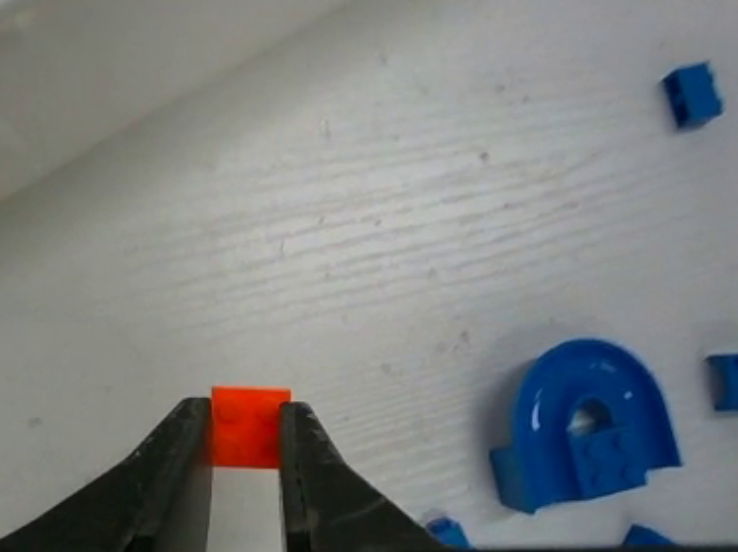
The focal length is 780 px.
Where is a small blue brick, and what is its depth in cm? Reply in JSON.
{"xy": [689, 86], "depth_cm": 21.6}
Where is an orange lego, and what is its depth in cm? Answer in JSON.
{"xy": [246, 412], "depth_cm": 15.3}
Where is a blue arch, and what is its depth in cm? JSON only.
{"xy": [549, 465], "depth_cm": 19.3}
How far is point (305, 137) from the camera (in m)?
0.212
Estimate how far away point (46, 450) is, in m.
0.199
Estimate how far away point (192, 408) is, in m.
0.140
